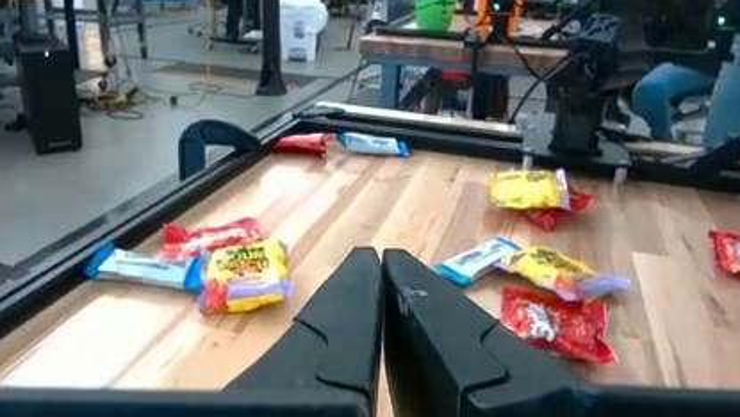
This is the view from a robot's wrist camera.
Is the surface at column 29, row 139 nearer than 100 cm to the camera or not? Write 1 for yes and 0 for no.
0

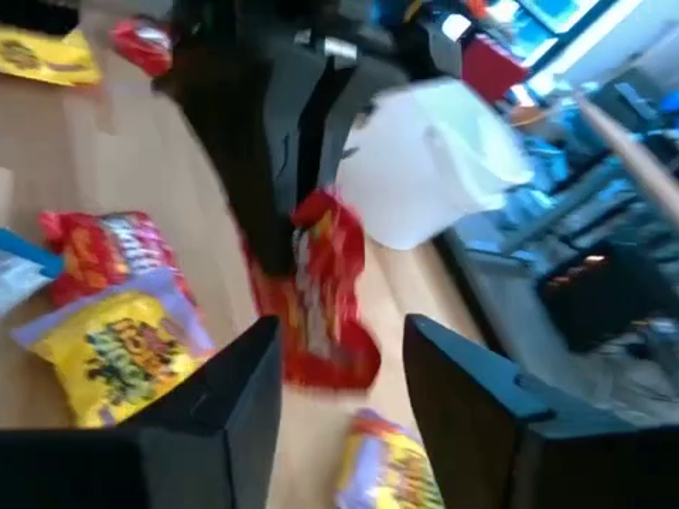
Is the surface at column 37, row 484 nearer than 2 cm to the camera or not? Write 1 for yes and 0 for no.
0

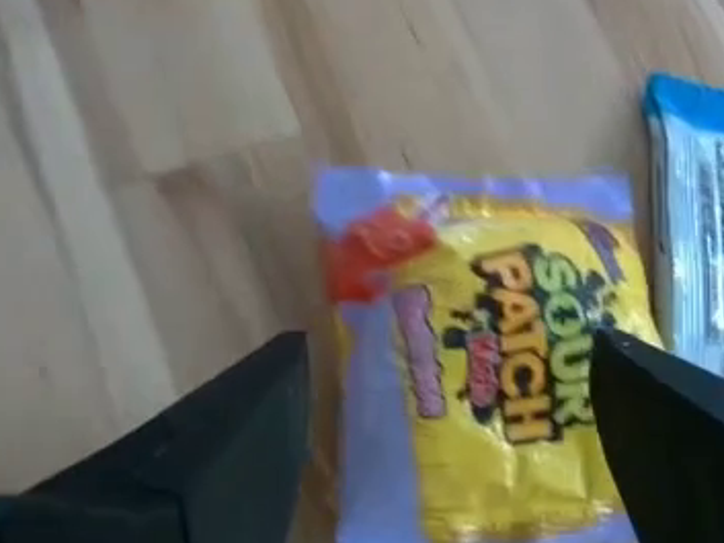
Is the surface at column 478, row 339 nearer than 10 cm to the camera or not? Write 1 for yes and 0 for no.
0

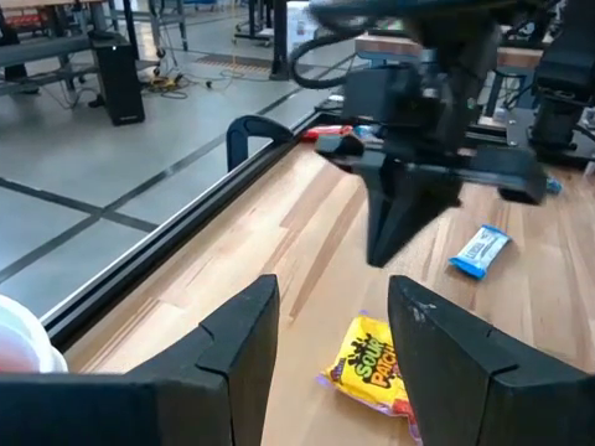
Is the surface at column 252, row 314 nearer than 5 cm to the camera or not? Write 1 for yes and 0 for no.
0

